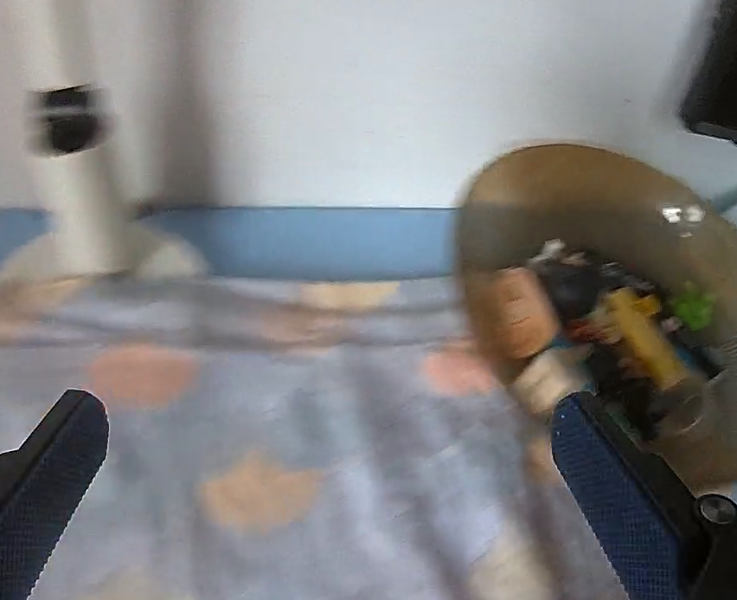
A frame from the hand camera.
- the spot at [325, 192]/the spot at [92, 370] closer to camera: spot at [92, 370]
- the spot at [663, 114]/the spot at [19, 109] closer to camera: spot at [19, 109]
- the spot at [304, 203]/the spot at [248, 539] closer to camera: spot at [248, 539]
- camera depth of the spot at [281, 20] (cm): 27.3
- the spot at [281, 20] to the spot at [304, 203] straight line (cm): 14.3
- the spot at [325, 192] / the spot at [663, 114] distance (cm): 27.8
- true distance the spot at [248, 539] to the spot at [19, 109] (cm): 30.3
